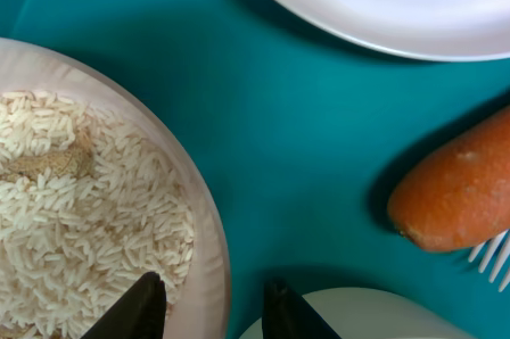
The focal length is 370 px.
Relative to the jaws and in their own frame, the plate at x=422, y=7 is 68 mm right, 65 mm up and 58 mm forward.
For the TCP to aim directly at the rice, the required in-plane correction is 49 mm left and 1 mm up.
Aligning the fingers with the carrot, as seen in the wrist camera, takes a vertical move of 21 mm up.
Relative to the camera, the rice sits at a depth of 112 mm.
In the photo, the carrot is found to the right of the gripper.
